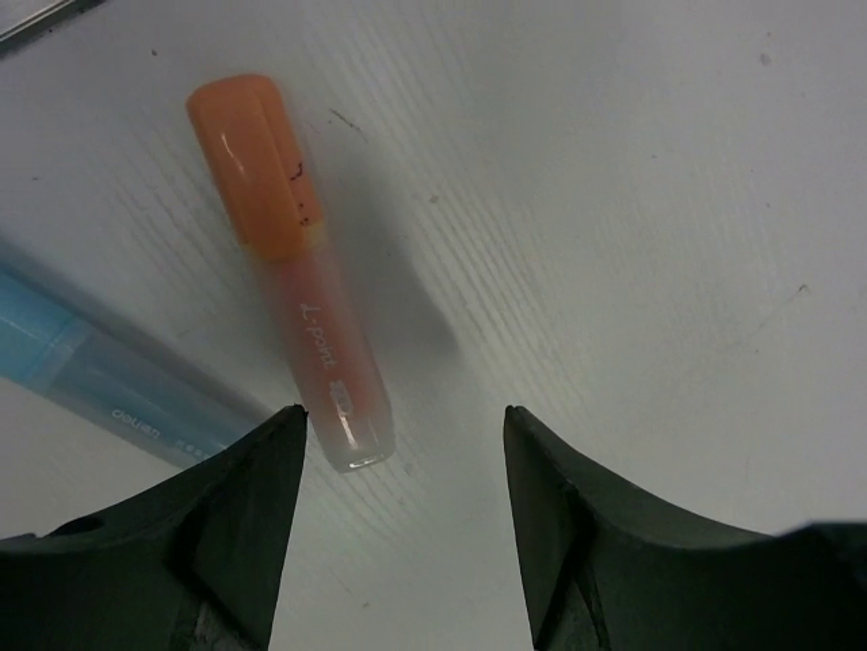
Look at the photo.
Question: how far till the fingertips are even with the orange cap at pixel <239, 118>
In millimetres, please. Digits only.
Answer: 49

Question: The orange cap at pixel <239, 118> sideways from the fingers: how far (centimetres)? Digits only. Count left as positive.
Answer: 4.3

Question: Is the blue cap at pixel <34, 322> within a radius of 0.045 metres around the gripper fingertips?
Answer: no

